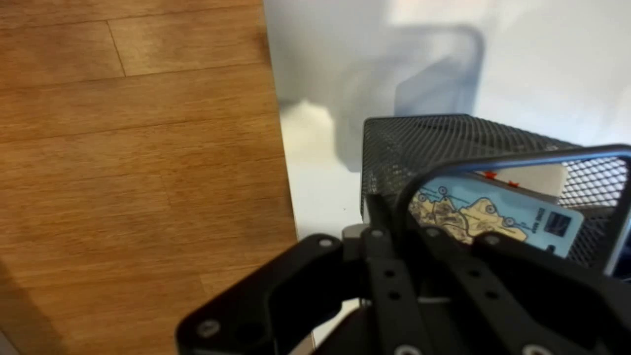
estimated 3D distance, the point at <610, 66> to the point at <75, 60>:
1.091 m.
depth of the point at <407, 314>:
0.080 m.
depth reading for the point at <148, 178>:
1.101 m.
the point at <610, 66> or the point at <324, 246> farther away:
The point at <610, 66>.
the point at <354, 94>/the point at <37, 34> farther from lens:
The point at <37, 34>.
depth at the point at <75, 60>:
0.930 m.
